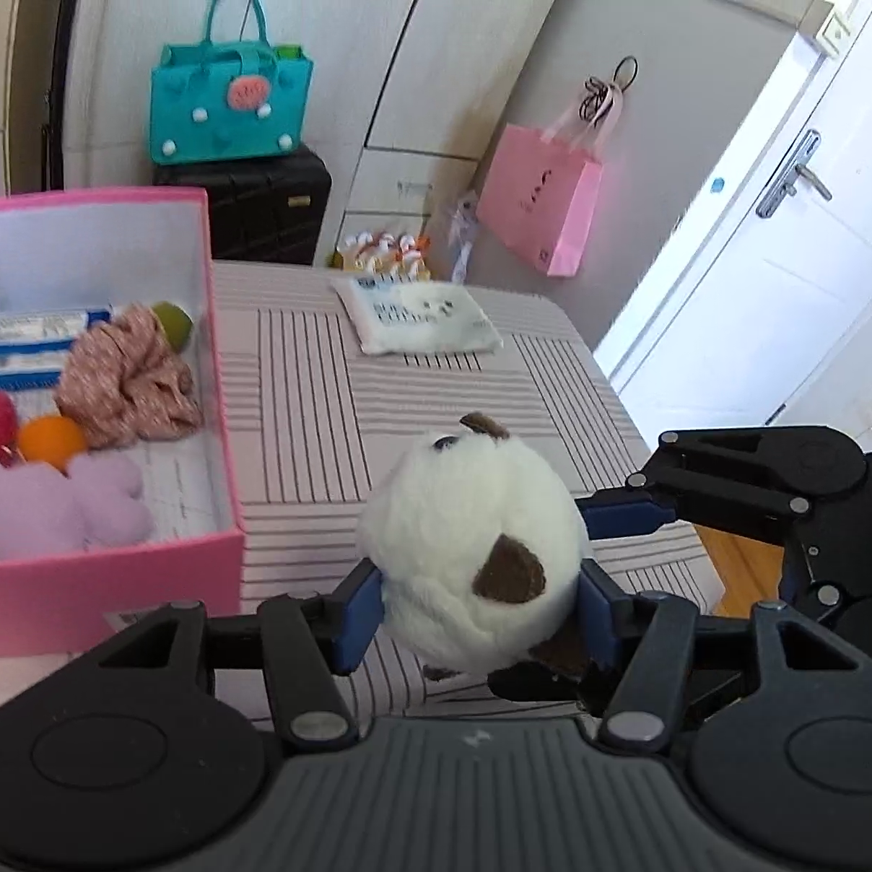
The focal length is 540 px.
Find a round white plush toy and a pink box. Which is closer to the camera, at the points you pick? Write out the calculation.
Round white plush toy: at (472, 533), depth ≈ 14.4 cm
Pink box: at (87, 245), depth ≈ 30.2 cm
Compare the depths: 14.4 < 30.2
Closer: round white plush toy
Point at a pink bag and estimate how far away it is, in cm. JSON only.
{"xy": [541, 190], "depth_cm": 103.4}
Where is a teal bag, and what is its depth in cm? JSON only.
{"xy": [219, 99], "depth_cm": 70.3}
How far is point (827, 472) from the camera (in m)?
0.17
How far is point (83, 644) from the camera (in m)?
0.20
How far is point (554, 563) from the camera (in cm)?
14.3
